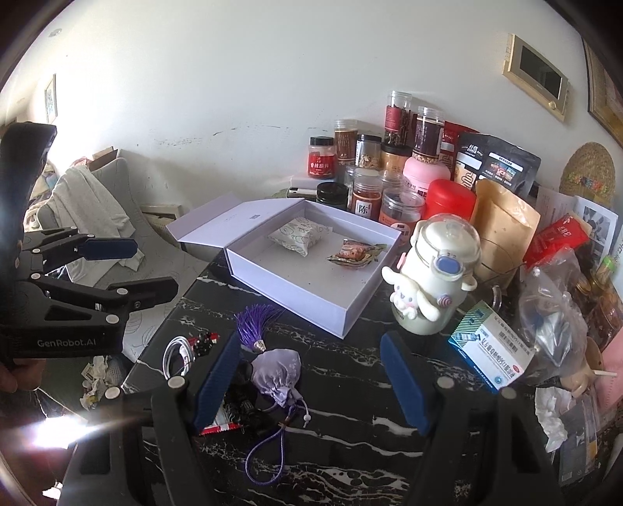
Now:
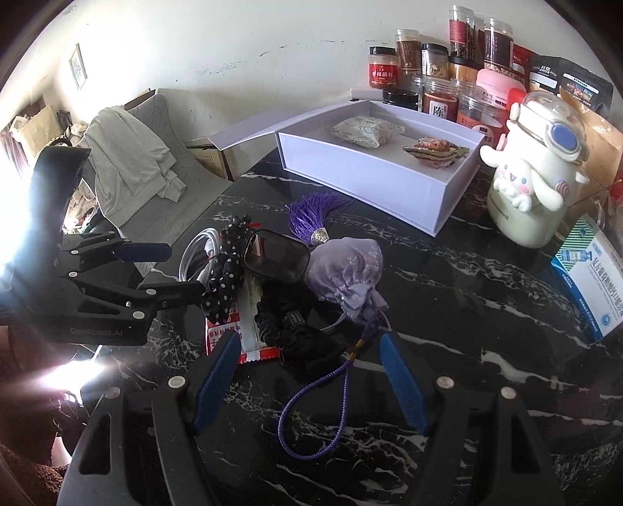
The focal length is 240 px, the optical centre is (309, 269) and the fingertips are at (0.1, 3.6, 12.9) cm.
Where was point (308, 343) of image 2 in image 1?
[257, 421]
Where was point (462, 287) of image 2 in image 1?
[361, 375]
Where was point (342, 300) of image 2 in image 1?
[274, 396]
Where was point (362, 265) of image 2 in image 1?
[285, 374]
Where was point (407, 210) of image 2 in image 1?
[322, 320]
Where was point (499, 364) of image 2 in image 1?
[387, 424]
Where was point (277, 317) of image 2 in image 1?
[237, 405]
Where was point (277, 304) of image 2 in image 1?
[236, 396]
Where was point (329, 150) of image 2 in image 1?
[264, 272]
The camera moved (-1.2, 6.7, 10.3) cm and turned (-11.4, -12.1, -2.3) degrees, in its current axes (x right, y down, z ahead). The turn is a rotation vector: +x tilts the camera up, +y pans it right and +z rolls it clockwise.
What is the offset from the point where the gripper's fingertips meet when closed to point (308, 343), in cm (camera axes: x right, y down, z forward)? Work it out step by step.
Same point in image 1: (257, 421)
Lens distortion: too large to triangulate
Estimated depth: about 14.0 cm
Right of the camera: about -0.1 cm
Down from the camera: about 4.5 cm
From the fingertips = (right, down, depth) - fingertips = (-0.1, 4.5, 14.0) - (0.1, 3.6, 12.9) = (-0.2, 0.9, 1.1) cm
Would closing now pinch that exact spot? maybe
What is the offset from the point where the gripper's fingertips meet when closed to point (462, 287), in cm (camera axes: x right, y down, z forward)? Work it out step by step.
Same point in image 1: (361, 375)
Lens distortion: too large to triangulate
Estimated depth: about 17.4 cm
Right of the camera: about 13.1 cm
Down from the camera: about 1.6 cm
From the fingertips = (right, down, depth) - fingertips = (13.1, 1.6, 17.4) - (0.1, 3.6, 12.9) = (13.0, -2.0, 4.5) cm
Would closing now pinch that exact spot? no
